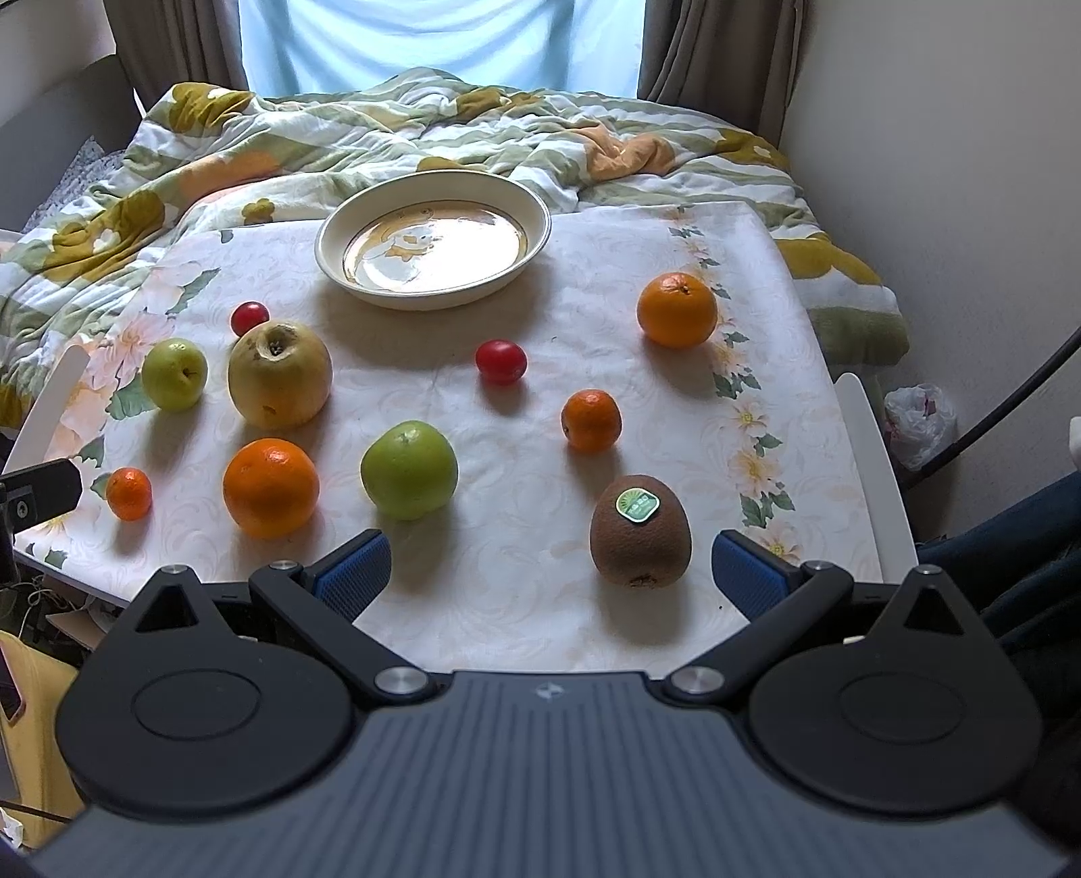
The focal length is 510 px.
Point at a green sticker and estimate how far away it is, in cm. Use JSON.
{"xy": [636, 504], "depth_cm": 23.5}
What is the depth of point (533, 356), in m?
0.34
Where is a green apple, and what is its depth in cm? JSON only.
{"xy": [411, 467], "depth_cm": 24.0}
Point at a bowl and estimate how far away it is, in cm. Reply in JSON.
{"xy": [430, 239], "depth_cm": 40.9}
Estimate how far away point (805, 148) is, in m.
1.04
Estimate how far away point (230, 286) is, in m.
0.38
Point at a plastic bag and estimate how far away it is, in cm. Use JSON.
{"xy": [921, 416], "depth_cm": 65.6}
